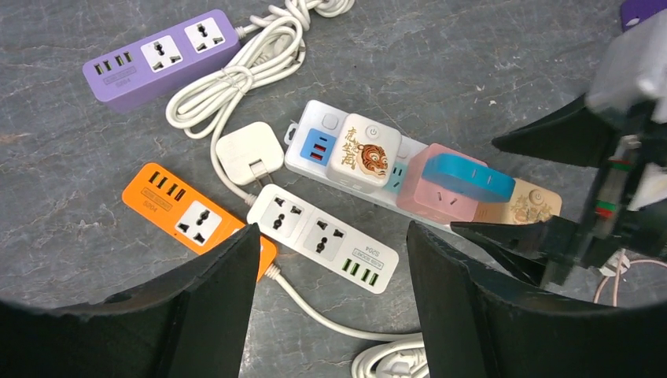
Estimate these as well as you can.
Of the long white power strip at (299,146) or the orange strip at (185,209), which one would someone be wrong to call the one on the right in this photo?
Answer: The orange strip.
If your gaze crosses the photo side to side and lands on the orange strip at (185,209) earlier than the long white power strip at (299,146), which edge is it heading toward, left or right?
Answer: Right.
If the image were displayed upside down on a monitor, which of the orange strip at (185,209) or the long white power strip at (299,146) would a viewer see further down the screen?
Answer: The long white power strip.
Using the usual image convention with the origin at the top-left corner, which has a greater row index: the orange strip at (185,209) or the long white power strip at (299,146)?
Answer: The orange strip.
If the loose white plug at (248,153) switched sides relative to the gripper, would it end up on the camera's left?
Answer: No.
